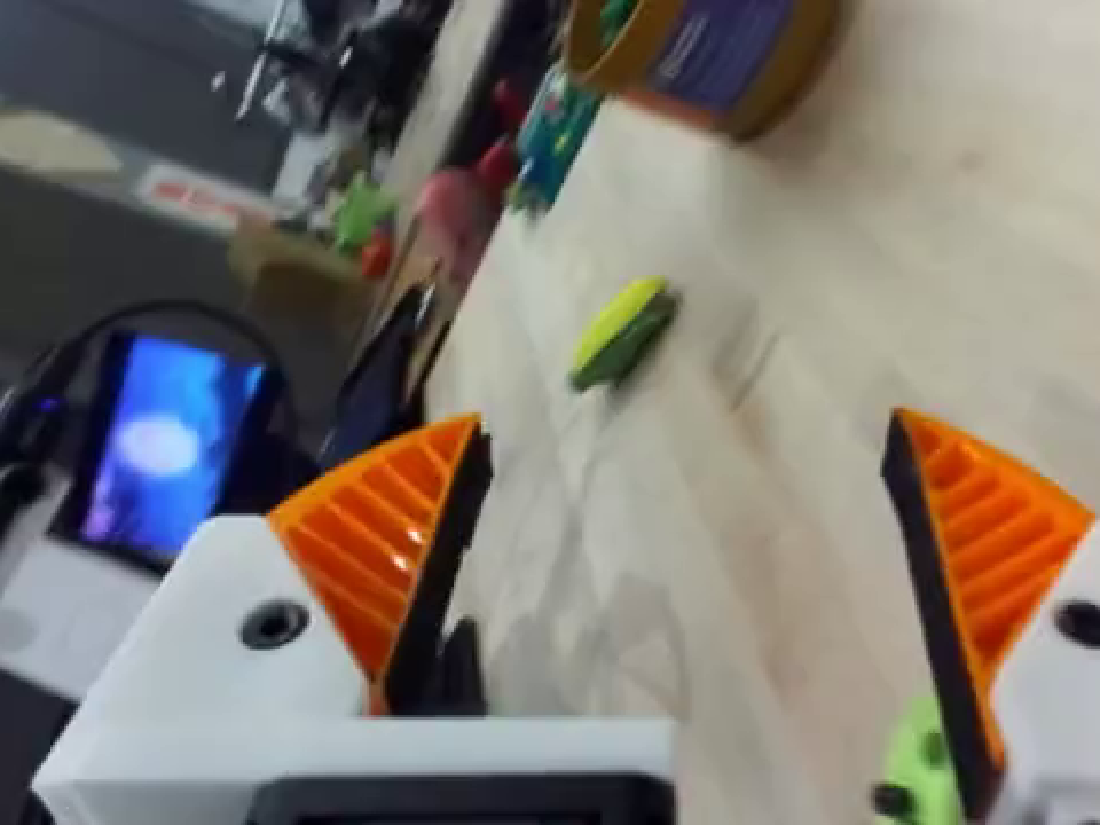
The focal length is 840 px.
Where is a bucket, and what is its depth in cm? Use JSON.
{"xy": [702, 58], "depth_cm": 42.8}
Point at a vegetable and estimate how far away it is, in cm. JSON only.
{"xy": [622, 333], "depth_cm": 49.6}
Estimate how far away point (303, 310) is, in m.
2.355
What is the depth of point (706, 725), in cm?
37.0
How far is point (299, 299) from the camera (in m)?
2.340
